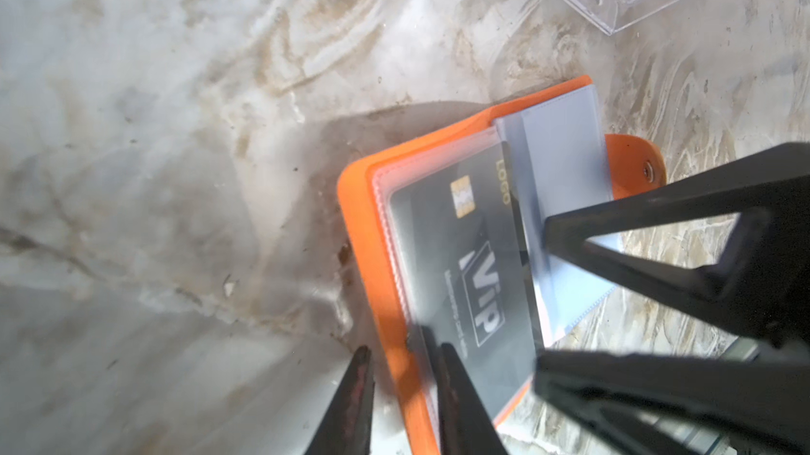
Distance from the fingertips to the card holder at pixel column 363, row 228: 4.1 cm.
